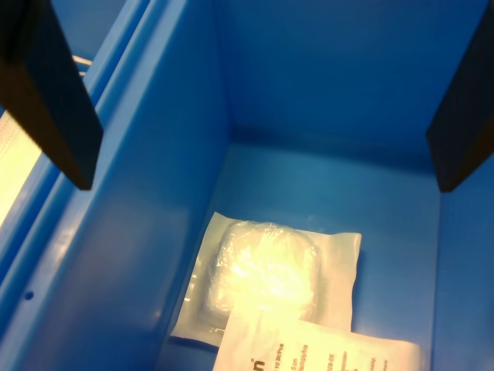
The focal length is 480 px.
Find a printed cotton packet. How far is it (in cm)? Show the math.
Position in the image: (317, 352)
Endpoints: (223, 340), (400, 340)
Apparent span = 400 - 223 = 177 px
Actual span: about 8.8 cm
Distance = focal length * actual span / apparent span = 480 * 8.8 / 177 = 23.9 cm
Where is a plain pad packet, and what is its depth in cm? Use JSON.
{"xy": [266, 274], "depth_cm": 24.2}
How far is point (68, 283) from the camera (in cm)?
15.1
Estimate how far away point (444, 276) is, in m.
0.25
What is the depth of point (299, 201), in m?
0.29
